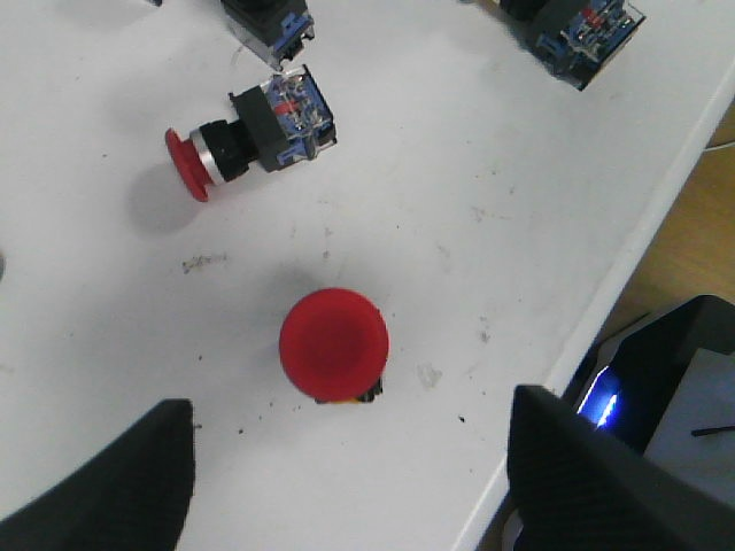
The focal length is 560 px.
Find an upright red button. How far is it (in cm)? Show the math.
Pixel: (334, 346)
Edges: (334, 288), (334, 402)
Apparent size = 402 - 288 = 114 px
Physical size ~ 3.8 cm
Distance = focal length * physical size / apparent size = 560 * 3.8 / 114 = 18.7 cm
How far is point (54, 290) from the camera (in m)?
0.299
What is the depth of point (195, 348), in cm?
29.0
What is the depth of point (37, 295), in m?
0.299
